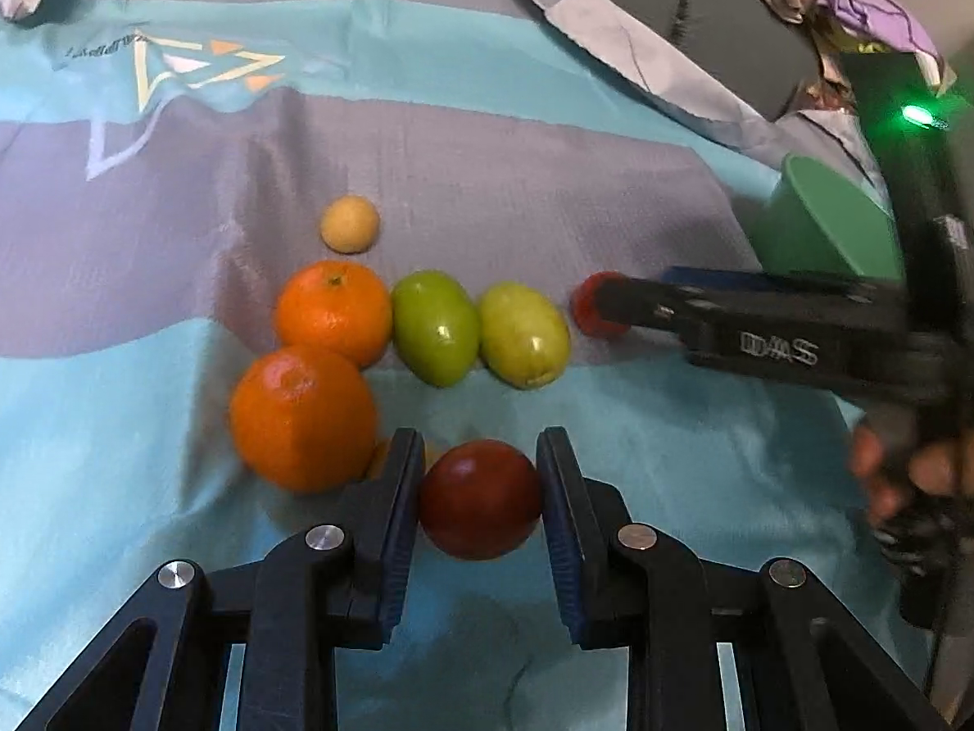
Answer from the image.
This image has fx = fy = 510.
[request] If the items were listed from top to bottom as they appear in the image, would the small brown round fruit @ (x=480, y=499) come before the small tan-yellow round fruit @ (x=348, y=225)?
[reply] no
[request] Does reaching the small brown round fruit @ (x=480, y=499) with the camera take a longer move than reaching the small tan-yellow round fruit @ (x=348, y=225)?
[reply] no
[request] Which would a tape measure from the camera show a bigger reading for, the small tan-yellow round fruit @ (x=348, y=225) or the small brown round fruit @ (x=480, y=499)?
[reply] the small tan-yellow round fruit
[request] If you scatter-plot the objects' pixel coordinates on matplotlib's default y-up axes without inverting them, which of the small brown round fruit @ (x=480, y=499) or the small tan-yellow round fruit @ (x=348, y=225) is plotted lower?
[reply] the small tan-yellow round fruit
